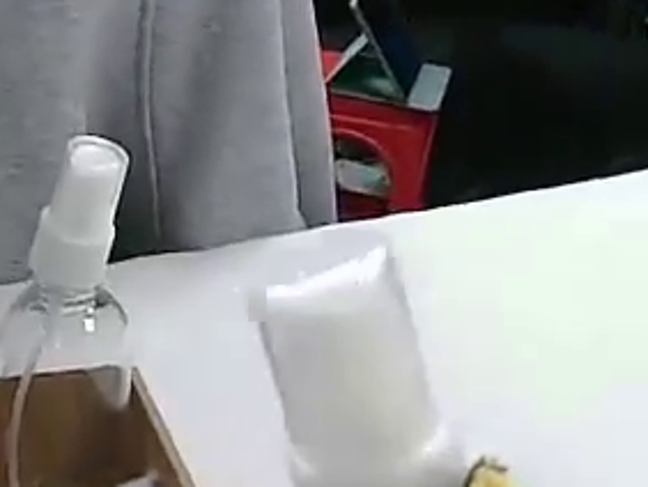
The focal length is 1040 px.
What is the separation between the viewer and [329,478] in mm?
136

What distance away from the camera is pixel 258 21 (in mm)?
591

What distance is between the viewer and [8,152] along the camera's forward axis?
0.53 m

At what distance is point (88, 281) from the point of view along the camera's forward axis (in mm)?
336

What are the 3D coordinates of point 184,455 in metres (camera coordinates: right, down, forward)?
(-0.063, 0.096, 0.463)

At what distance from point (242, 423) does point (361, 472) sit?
0.36m

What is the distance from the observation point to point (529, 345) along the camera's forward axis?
0.57 m

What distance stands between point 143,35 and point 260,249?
0.501ft

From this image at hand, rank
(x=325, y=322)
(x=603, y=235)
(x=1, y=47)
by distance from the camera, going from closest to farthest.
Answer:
(x=325, y=322) < (x=1, y=47) < (x=603, y=235)

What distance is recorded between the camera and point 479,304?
598mm

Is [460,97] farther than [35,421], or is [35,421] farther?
[460,97]

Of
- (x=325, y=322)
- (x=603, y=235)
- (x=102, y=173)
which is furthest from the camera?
(x=603, y=235)

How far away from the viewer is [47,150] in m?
0.54

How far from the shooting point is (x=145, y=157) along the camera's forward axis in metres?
0.60

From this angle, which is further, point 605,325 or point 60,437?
point 605,325

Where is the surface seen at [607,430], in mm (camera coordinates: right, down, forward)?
(137, 91, 512)

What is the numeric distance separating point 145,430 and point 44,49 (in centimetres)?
21.9

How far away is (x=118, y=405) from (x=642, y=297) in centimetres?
35.9

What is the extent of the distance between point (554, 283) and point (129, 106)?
27.2cm

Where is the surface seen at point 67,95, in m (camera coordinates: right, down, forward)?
(-0.133, -0.077, 0.533)

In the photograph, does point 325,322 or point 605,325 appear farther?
point 605,325

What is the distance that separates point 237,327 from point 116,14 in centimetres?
17.5

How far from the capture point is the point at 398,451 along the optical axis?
0.14 meters
